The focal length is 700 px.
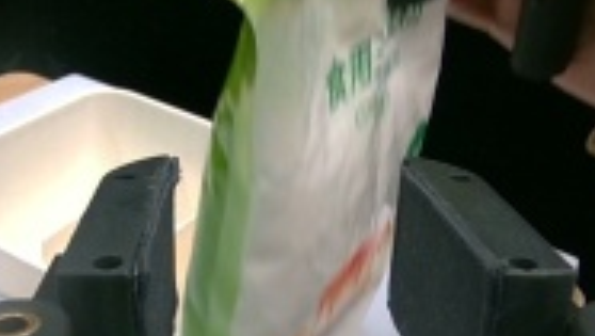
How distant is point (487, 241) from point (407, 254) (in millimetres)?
22

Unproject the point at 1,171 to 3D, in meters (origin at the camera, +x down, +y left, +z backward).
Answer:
(0.002, 0.180, -0.411)

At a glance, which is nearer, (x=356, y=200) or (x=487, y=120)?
(x=356, y=200)

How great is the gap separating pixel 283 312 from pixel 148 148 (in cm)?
31.1

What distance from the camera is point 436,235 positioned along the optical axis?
9.6 centimetres

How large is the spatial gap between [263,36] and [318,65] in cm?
2.3

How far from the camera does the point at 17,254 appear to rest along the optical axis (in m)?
0.37

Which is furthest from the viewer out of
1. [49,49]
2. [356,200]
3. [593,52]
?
[49,49]

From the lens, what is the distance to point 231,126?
14.9 cm

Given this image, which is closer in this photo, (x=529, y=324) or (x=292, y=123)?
(x=529, y=324)

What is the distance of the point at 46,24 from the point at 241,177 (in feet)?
4.46

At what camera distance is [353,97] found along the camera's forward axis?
182 mm

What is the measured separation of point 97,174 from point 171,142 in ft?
0.21

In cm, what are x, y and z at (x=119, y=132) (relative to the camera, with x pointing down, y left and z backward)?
(-2.4, 12.5, -48.2)

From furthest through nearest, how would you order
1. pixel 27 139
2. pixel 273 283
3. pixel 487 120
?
pixel 487 120 → pixel 27 139 → pixel 273 283

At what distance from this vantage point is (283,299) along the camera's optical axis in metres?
0.18

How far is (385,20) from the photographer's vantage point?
0.637ft

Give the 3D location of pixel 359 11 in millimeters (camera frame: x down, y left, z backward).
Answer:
(-38, -15, -177)

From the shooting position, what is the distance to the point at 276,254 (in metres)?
0.17

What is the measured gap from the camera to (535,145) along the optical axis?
966 millimetres

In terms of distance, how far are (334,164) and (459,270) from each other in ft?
0.31

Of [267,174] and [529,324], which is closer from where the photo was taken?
[529,324]

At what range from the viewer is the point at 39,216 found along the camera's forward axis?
447 mm
